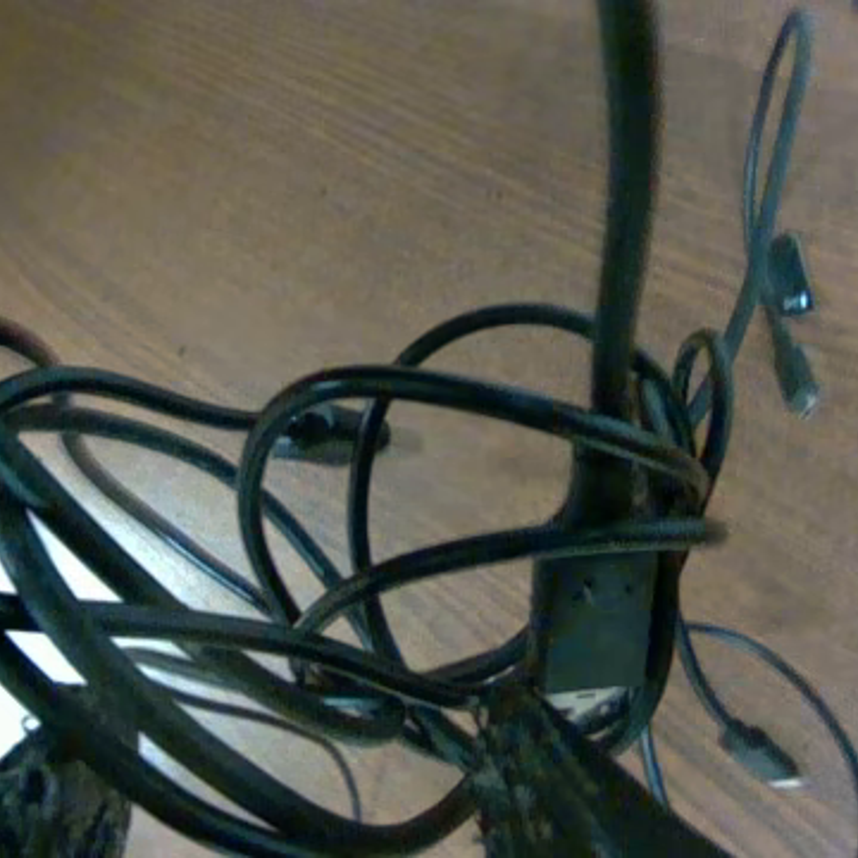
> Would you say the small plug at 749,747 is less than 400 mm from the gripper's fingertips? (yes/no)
yes
